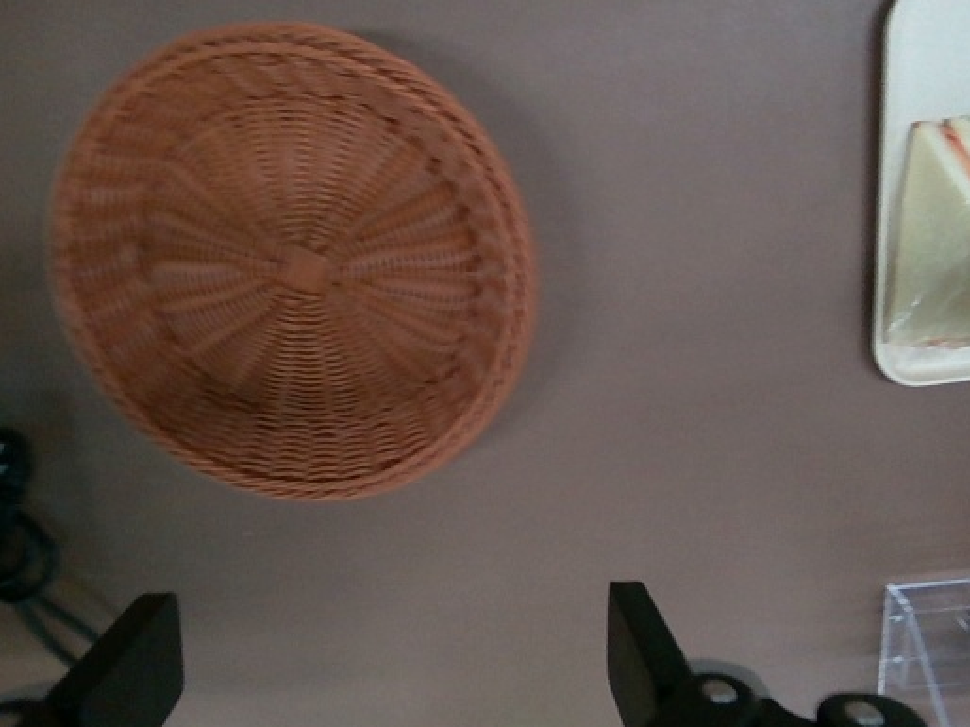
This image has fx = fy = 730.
Operator: Quick check: the reddish-brown wicker basket wider than 40 centimetres?
[A] No
[B] Yes
Robot: [A]
